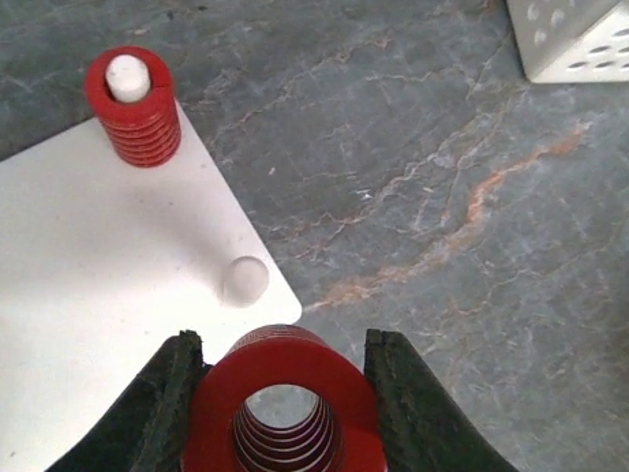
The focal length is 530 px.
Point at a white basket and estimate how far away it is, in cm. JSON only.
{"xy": [588, 23], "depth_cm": 22.8}
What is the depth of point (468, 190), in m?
0.26
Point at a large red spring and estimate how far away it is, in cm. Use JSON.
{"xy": [318, 469], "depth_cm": 8.5}
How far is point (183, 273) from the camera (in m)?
0.22
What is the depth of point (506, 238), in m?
0.25
